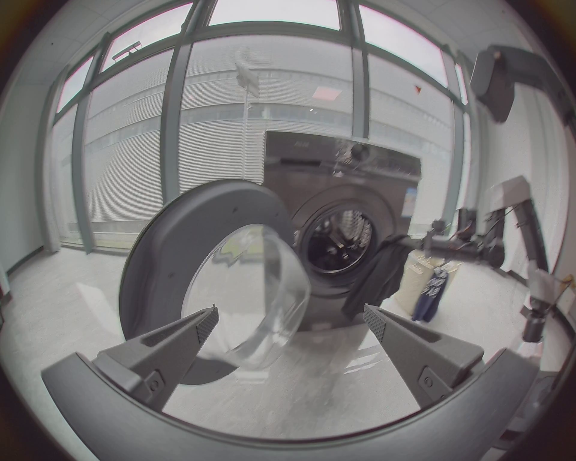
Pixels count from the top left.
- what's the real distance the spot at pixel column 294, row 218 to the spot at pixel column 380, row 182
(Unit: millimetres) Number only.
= 314
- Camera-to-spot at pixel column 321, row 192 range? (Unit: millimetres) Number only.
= 469
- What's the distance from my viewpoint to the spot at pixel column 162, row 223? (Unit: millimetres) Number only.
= 146
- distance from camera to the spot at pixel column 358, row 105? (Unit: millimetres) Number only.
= 922
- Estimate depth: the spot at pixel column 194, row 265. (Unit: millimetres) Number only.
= 189
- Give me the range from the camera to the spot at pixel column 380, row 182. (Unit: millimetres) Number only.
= 461
